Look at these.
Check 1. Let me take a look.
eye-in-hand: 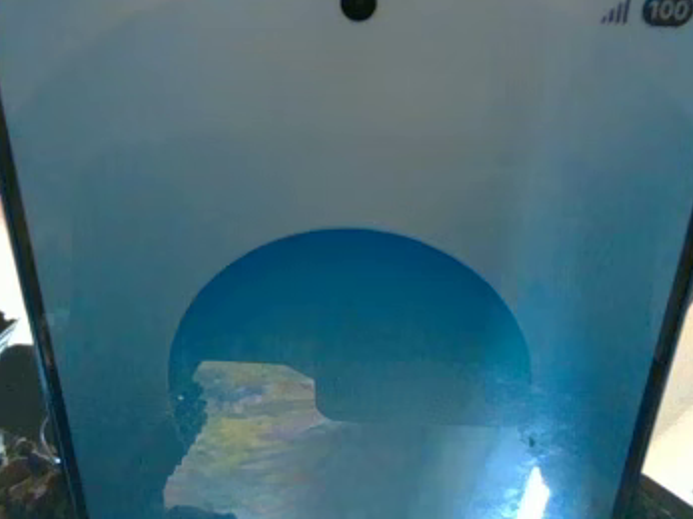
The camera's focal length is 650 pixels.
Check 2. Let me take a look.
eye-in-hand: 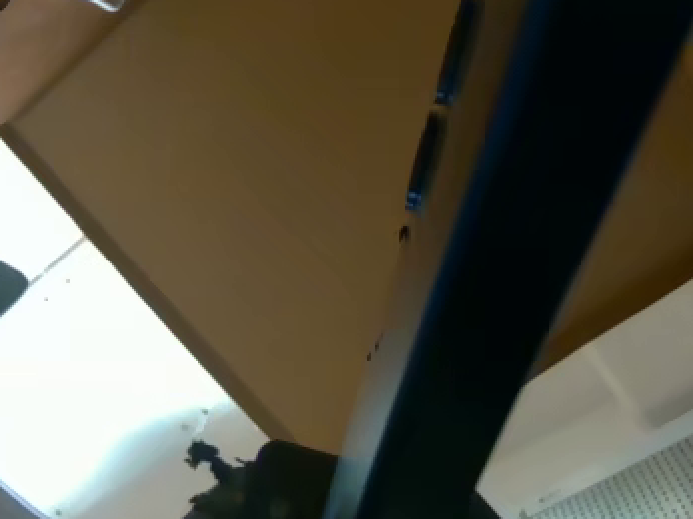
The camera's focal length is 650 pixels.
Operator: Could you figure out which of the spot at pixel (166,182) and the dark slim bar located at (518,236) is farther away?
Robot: the spot at pixel (166,182)
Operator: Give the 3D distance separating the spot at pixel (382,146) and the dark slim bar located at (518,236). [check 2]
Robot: 0.912 m
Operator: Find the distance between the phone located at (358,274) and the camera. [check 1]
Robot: 0.074 m
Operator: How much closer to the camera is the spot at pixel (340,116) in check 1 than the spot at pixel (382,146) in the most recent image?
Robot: 0.882 m
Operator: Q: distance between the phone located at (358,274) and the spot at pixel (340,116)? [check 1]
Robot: 0.018 m
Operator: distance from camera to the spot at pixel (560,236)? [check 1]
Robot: 0.072 m
